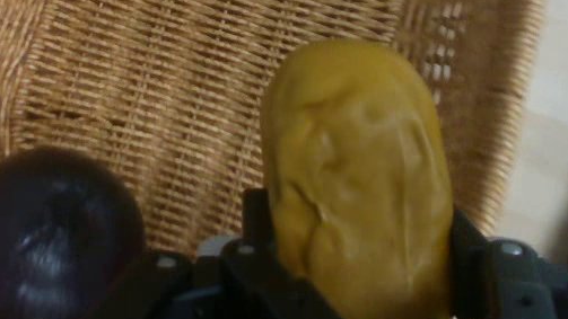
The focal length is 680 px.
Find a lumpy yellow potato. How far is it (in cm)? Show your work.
Position in the image: (357, 182)
Endpoints: (268, 191), (451, 180)
Size in the image = √((451 − 268)² + (191 − 180)²) = 183 px
True size ≈ 4.1 cm
Depth = focal length × true size ÷ size in the image = 680 × 4.1 ÷ 183 = 15.2 cm
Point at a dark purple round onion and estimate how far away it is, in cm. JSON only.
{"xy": [42, 249], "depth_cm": 25.4}
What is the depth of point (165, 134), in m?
0.32
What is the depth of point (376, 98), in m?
0.15
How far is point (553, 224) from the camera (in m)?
0.31
